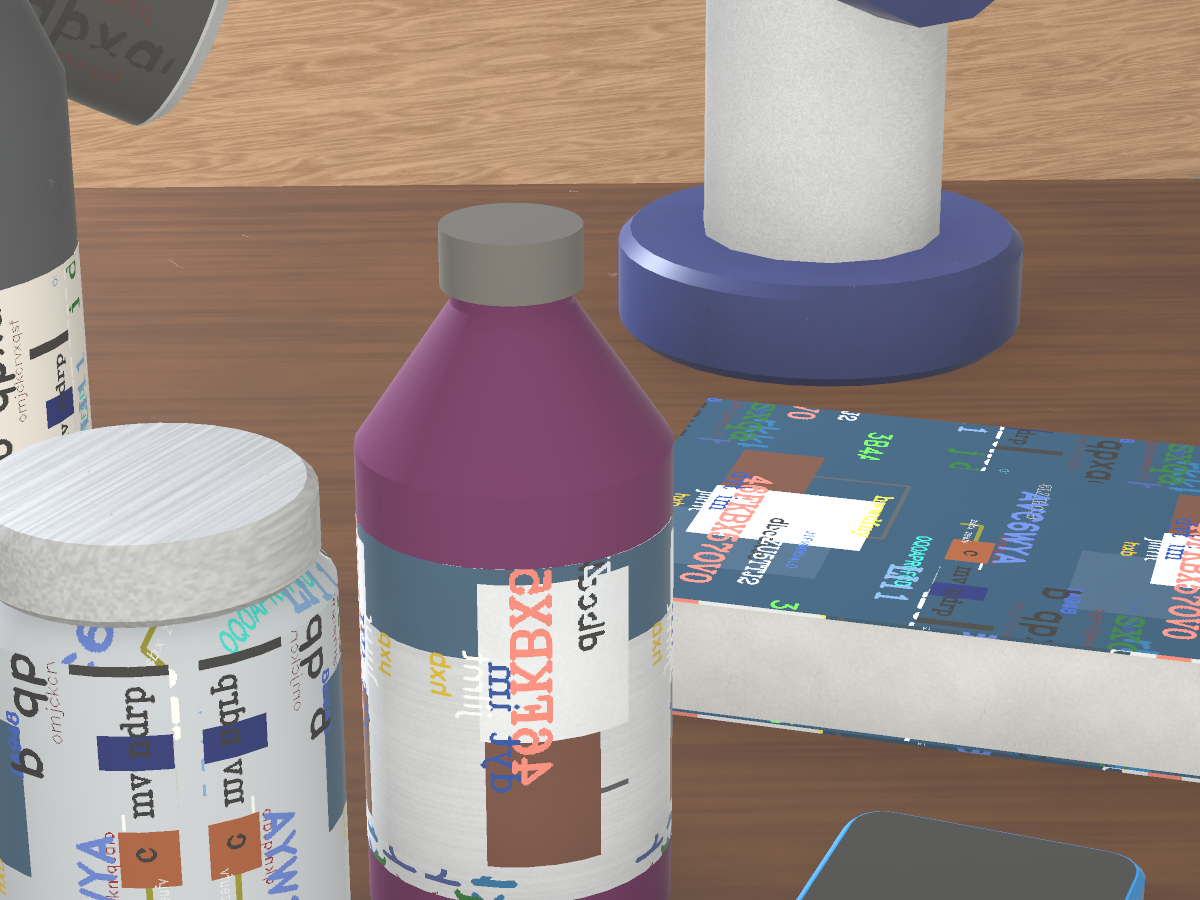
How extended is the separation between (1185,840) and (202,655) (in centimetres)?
28.1

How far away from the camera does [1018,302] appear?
3.252ft

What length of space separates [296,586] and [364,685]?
12.5 centimetres

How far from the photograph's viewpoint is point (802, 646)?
71.1 centimetres

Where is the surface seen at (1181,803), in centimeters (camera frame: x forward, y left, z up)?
(68.2, -13.8, -8.4)

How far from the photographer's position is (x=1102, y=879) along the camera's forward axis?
24.91 inches

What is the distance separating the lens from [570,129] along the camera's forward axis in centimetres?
396.5

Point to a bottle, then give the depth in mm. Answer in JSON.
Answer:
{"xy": [516, 589], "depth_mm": 583}

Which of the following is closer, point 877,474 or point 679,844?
point 679,844

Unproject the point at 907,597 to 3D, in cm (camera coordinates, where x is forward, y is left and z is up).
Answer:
(71.5, -7.7, -3.7)

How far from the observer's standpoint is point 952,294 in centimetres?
94.9

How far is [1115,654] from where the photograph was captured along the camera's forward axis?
68.8 cm

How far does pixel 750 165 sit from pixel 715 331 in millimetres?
58

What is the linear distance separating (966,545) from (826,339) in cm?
20.7

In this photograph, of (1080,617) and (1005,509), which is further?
(1005,509)

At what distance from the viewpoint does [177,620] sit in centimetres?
47.9

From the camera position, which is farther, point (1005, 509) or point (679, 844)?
point (1005, 509)

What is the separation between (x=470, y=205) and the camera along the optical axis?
1150 millimetres
